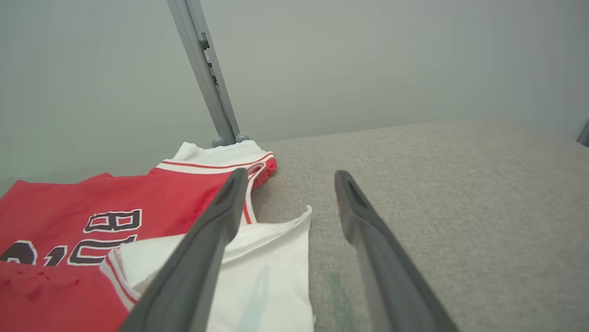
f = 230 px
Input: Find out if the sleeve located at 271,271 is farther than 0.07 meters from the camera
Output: Yes.
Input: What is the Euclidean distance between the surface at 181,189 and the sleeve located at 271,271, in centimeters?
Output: 14.5 centimeters.
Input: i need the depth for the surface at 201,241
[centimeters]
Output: 7.0 centimeters.
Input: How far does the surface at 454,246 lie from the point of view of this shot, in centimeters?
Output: 15.8 centimeters.
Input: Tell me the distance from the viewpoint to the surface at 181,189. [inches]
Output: 9.6 inches.
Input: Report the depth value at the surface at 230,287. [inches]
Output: 5.9 inches.
